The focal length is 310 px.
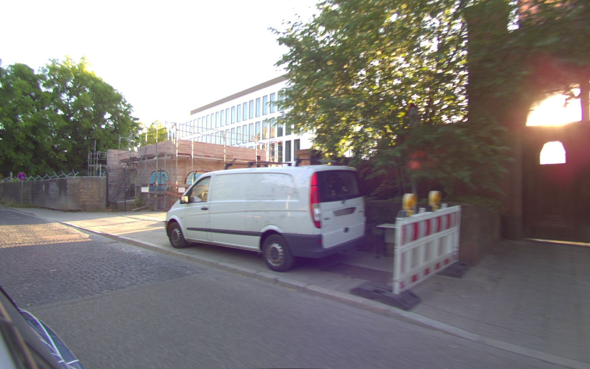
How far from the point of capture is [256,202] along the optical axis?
18.5ft

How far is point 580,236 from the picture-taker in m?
7.20

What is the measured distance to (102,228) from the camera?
12.6 metres

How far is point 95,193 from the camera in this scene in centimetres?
1956

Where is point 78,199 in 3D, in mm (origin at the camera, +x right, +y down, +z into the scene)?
(-13477, 963, 19488)

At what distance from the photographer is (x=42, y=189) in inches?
935

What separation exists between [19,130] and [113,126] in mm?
9340

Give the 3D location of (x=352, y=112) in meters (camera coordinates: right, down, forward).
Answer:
(1.08, -1.20, 5.35)

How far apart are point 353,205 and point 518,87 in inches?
123

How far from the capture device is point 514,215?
25.4ft

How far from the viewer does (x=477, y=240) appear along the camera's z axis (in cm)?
548

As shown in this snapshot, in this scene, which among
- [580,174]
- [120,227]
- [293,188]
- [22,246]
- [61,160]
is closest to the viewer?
[293,188]

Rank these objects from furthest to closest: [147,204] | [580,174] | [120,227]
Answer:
1. [147,204]
2. [120,227]
3. [580,174]

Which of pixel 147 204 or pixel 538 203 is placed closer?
pixel 538 203

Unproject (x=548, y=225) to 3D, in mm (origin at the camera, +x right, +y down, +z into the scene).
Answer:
(6410, 1013, 7623)

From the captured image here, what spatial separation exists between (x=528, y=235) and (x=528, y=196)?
0.95 metres

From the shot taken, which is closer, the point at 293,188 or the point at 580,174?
the point at 293,188

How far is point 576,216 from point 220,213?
8.29 meters

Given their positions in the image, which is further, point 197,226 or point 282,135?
point 282,135

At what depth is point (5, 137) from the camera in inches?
1302

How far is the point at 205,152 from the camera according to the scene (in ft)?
73.4

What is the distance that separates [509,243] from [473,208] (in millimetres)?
2715

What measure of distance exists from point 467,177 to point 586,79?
2.71 m
